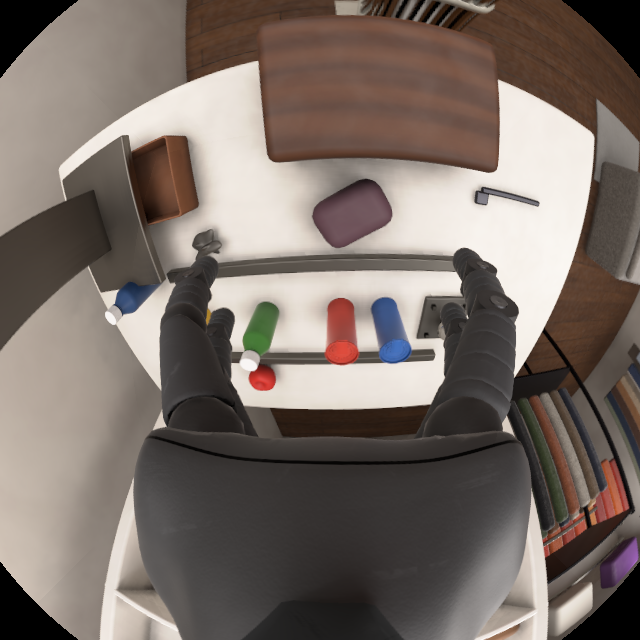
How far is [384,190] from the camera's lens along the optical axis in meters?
0.27

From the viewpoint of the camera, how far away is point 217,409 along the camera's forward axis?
47 mm

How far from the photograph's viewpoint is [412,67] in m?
0.11

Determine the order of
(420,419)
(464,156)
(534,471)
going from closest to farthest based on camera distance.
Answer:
(464,156)
(534,471)
(420,419)

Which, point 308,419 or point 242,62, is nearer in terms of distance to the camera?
point 242,62

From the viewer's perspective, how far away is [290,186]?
0.891 feet

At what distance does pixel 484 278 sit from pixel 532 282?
1.332 feet

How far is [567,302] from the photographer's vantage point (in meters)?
1.29

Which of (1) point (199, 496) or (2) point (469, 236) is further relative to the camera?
(2) point (469, 236)

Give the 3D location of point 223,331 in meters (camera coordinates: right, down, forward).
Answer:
(-0.054, 0.006, 0.127)

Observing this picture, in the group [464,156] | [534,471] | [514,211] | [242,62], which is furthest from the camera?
[534,471]

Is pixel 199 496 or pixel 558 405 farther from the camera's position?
pixel 558 405

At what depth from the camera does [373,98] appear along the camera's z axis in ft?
0.43

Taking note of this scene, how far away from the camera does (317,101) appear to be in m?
0.14

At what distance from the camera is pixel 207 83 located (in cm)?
17.6

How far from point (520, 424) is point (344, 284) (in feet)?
4.95

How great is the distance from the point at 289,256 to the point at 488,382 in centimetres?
31.5

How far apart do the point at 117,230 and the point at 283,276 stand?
264 millimetres

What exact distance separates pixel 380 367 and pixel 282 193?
360 mm

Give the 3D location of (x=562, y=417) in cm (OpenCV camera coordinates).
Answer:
(165.6, 66.6, 95.0)

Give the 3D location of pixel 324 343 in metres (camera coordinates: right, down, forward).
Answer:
(0.008, 0.042, 0.432)

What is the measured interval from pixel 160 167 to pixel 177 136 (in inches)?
2.51

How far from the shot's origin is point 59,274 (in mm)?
166
